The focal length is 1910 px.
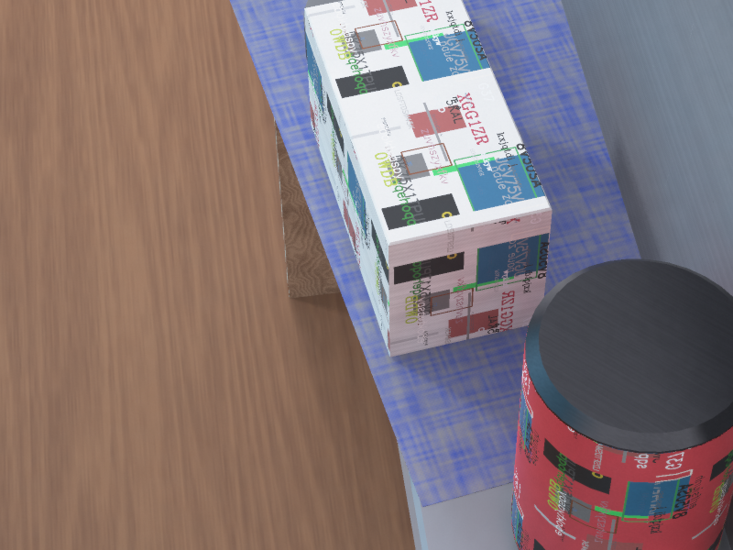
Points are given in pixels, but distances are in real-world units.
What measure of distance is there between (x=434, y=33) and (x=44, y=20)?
3.935ft

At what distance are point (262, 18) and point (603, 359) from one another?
31.0 cm

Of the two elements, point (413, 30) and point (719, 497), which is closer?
point (719, 497)

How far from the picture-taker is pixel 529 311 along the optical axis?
0.726 m

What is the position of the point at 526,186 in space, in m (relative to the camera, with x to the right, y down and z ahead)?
(0.058, -0.032, 0.687)

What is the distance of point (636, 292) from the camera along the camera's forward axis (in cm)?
60.5

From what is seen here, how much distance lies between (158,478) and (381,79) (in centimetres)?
87.9

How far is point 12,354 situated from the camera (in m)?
1.627

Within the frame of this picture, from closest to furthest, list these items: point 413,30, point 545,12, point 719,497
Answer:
point 719,497 < point 413,30 < point 545,12

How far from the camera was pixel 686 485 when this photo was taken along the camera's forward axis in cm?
59.3

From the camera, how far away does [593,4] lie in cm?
78.0

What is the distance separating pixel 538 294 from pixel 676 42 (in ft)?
0.379

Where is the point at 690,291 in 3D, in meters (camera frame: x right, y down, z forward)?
(0.103, 0.005, 0.605)

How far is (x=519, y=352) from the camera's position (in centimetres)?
72.7

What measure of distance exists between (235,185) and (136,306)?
158 millimetres

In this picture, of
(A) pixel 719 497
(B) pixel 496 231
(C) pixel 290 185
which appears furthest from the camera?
(C) pixel 290 185

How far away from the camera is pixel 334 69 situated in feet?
2.377

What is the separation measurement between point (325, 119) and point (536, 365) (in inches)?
7.83

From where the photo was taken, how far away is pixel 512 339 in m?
0.731

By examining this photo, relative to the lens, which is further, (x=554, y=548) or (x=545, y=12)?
(x=545, y=12)

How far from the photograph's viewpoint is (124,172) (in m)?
1.751

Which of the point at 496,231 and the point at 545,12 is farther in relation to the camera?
the point at 545,12

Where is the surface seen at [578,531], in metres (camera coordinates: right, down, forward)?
(0.069, 0.083, 0.620)
